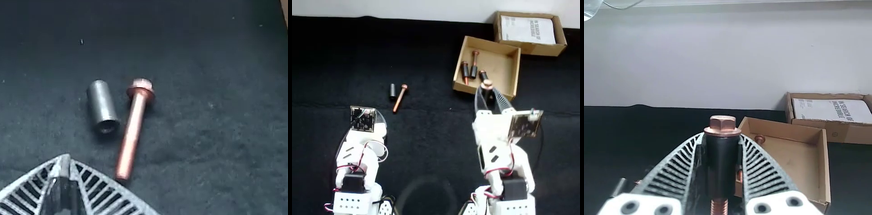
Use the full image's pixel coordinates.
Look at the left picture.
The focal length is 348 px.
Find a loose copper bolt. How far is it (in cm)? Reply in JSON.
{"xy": [131, 127], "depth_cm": 23.4}
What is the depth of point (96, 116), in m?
0.233
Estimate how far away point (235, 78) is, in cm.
27.4
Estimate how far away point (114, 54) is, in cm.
28.7
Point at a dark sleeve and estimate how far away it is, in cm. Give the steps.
Location: (103, 107)
Edges: (93, 81), (108, 132)
Size in the image = √((108 - 93)² + (132 - 81)²) = 53 px
True size ≈ 3.9 cm
Depth = focal length × true size / size in the image = 348 × 3.9 / 53 = 25.6 cm
